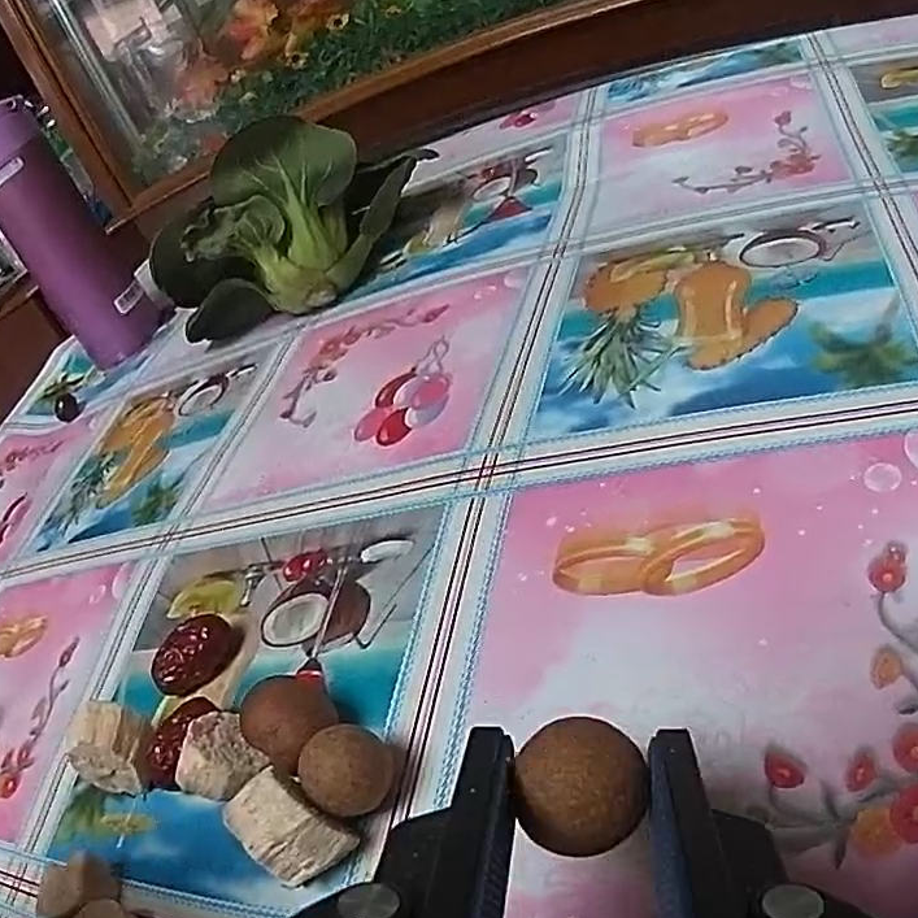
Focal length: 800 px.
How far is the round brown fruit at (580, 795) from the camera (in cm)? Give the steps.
True size ~ 2.1 cm
Opposite edges: (580, 717), (580, 856)
Size in pixels = 856 - 717 = 139 px
Distance = focal length * true size / size in pixels = 800 * 2.1 / 139 = 12.1 cm
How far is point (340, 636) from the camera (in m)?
0.22
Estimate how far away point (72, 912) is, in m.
0.17
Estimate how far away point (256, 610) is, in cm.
24.4
